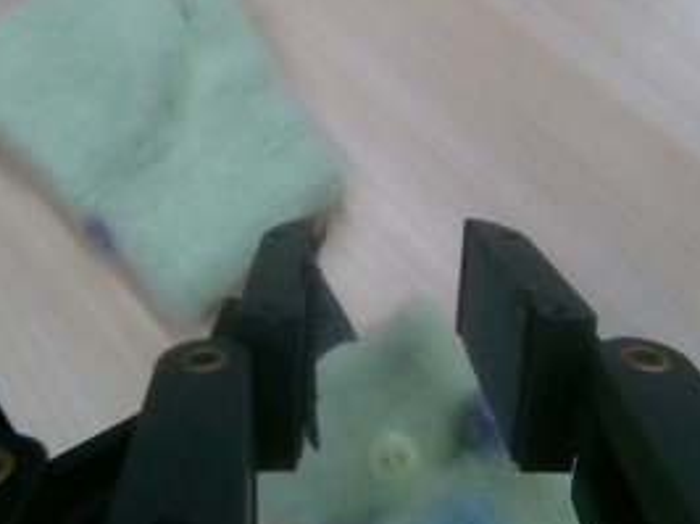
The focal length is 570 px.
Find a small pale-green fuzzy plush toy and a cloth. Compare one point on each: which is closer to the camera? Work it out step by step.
Small pale-green fuzzy plush toy: at (411, 477), depth ≈ 13.6 cm
Cloth: at (122, 93), depth ≈ 16.7 cm
Depths: 13.6 < 16.7
Answer: small pale-green fuzzy plush toy
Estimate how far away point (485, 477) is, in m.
0.13
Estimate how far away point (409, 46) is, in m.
0.19
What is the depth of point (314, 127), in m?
0.18
